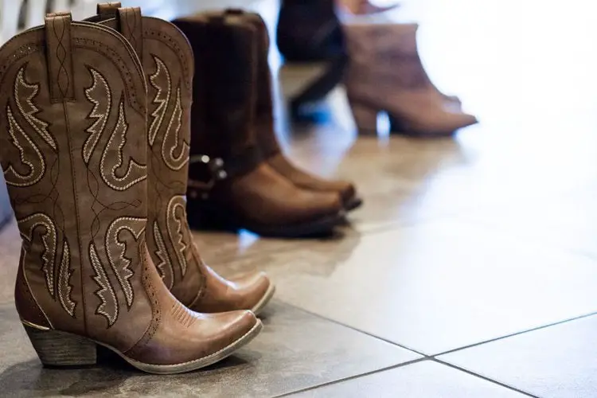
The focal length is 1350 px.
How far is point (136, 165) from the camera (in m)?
1.438
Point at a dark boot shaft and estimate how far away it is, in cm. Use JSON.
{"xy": [221, 84], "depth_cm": 195.1}
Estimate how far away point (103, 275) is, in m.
1.441
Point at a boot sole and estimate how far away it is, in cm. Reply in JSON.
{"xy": [87, 350], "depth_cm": 146.7}
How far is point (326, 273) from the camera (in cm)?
180.6
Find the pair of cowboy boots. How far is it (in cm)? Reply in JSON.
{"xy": [247, 138], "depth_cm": 198.0}
